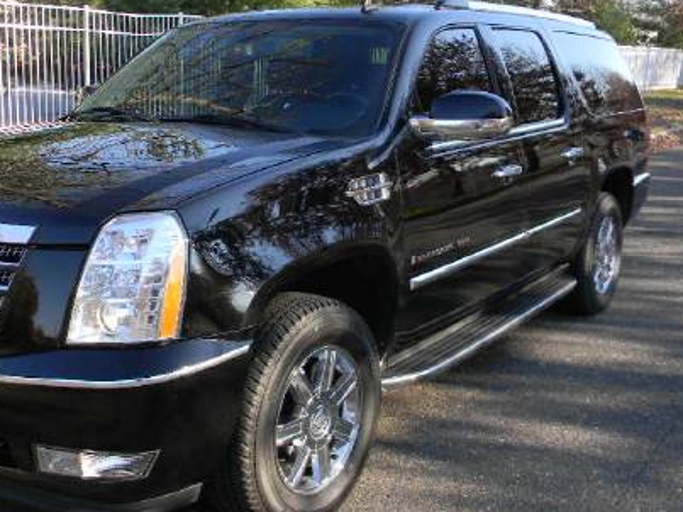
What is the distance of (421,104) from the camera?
3.79 meters

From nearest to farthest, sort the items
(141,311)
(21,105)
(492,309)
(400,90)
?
(141,311) → (400,90) → (492,309) → (21,105)

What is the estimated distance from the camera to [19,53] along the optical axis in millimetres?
12260

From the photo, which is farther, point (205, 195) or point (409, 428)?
point (409, 428)

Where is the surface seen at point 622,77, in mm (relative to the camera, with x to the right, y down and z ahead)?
(2025, -1296, 6421)

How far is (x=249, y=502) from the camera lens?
2903 mm

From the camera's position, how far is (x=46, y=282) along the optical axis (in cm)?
251

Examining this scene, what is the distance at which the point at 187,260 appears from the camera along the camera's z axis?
2.60 m

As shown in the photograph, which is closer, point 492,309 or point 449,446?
point 449,446

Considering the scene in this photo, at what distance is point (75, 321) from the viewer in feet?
8.20

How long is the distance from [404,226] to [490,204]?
849 mm

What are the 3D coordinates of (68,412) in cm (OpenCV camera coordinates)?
(-79, 45, 247)

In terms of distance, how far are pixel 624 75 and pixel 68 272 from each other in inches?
200

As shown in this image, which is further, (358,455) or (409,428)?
(409,428)

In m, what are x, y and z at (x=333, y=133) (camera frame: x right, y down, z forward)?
(-0.04, -0.50, 3.51)

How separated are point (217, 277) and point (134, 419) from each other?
19.6 inches

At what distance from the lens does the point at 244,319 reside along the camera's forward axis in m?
2.76

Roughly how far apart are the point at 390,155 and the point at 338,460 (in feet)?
3.98

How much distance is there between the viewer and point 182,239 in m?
2.59

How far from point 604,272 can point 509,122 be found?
2.66 meters

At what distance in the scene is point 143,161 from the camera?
3.01 metres

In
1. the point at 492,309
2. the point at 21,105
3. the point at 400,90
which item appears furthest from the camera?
the point at 21,105

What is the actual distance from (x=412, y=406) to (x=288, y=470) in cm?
137
